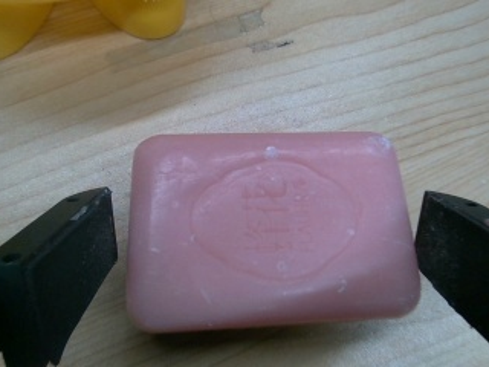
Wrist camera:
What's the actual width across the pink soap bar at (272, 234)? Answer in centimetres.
Around 4.9 centimetres, I'd say.
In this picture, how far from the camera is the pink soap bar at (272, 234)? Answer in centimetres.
About 8.5 centimetres.
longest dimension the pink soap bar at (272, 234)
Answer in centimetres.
Maybe 7.3 centimetres.
